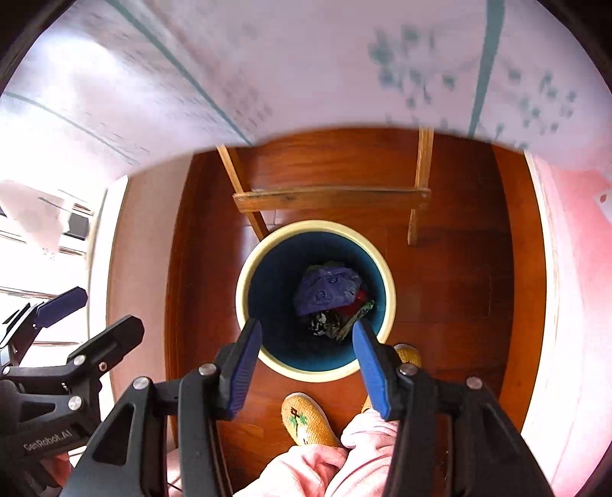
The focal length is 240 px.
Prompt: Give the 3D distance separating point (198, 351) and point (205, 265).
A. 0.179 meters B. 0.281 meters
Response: B

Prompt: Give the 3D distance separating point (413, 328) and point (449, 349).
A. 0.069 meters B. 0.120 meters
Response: B

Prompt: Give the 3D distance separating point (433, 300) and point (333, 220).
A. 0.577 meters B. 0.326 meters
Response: B

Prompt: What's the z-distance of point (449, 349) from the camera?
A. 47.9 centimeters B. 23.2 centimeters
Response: A

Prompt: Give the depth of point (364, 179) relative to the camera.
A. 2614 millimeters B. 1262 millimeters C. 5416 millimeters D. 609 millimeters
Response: D

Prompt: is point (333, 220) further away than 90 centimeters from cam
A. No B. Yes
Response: A

